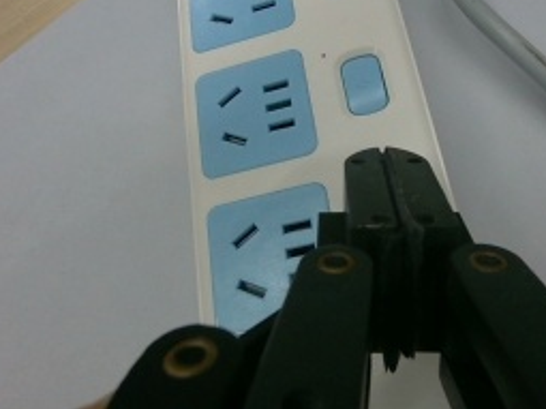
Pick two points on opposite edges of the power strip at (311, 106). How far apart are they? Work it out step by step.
Physical size ≈ 6.8 cm
Opposite edges: (189, 140), (416, 78)
Size in pixels = √((416 − 189)² + (140 − 78)²) = 235 px
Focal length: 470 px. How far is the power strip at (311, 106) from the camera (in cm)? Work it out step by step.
Distance = focal length × physical size ÷ size in pixels = 470 × 6.8 ÷ 235 = 13.6 cm
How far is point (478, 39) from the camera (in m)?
0.16
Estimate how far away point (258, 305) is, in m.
0.12
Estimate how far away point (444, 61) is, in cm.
16.1
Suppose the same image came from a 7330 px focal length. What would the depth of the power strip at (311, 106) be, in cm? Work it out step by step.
Distance = focal length × physical size ÷ size in pixels = 7330 × 6.8 ÷ 235 = 212.1 cm
